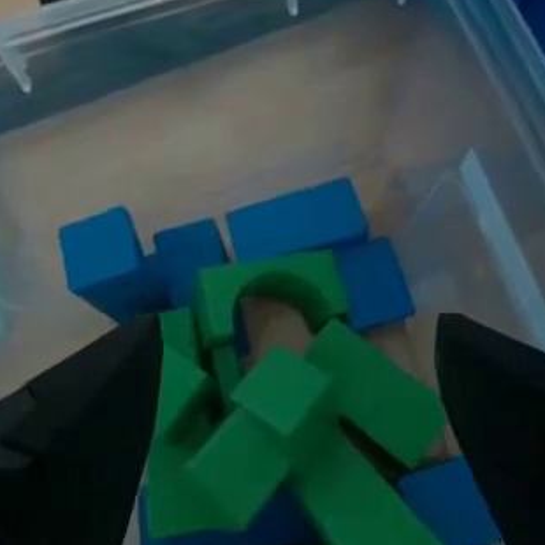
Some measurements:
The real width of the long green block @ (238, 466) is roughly 0.029 metres.
